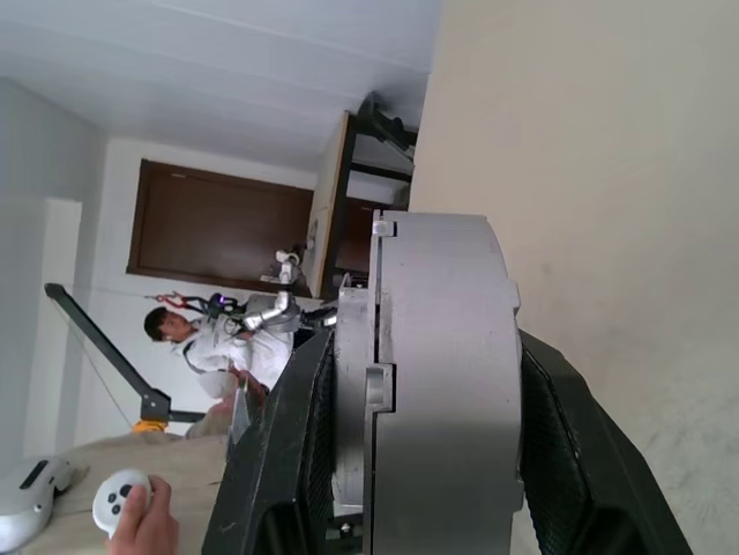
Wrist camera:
- Could you estimate how far point (395, 416) is from the camera?
- 72mm.
- What's the distance to point (501, 449) from the camera position?
- 73mm.
- Between point (356, 481) and point (443, 341), what's the distance?
- 31mm.
- Is the separation between point (501, 445) and the camera under 100mm? True or false?
- True.
